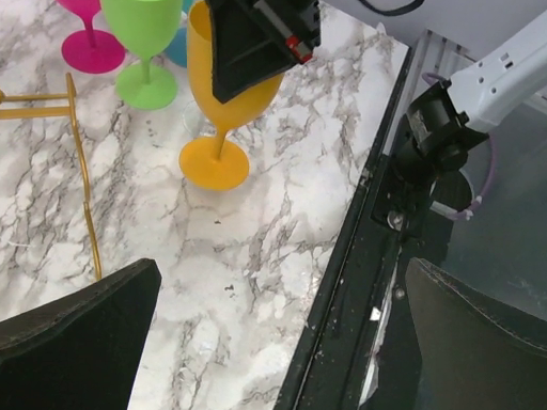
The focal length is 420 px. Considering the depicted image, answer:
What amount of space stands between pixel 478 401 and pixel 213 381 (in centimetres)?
37.0

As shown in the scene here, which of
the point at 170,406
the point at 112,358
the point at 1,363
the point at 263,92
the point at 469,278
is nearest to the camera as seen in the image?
the point at 1,363

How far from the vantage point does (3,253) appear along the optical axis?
0.428m

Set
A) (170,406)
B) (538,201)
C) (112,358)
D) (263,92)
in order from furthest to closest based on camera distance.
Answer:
(538,201), (170,406), (263,92), (112,358)

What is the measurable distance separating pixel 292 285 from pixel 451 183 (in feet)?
0.970

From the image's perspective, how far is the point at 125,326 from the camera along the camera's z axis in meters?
0.122

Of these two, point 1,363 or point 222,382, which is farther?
point 222,382

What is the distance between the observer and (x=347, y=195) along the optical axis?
1.802 ft

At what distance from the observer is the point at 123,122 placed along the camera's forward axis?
52.4cm

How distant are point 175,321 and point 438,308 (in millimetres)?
365

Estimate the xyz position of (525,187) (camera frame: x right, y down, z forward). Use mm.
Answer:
(394, -28, 627)

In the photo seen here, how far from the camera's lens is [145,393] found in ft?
1.311

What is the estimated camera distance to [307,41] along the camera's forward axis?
0.847 ft

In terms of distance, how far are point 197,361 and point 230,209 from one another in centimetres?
17.4

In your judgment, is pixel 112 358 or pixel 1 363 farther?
pixel 112 358

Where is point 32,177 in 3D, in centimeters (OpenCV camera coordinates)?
(-26.0, -2.9, 46.9)

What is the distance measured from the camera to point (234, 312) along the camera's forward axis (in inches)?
17.76

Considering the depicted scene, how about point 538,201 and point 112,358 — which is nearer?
point 112,358

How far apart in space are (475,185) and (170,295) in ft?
1.507

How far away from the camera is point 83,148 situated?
496 mm

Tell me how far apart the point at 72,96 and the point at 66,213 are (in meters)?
0.127

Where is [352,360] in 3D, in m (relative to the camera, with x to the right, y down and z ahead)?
(0.087, 0.173, 0.455)

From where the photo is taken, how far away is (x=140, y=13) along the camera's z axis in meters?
0.406
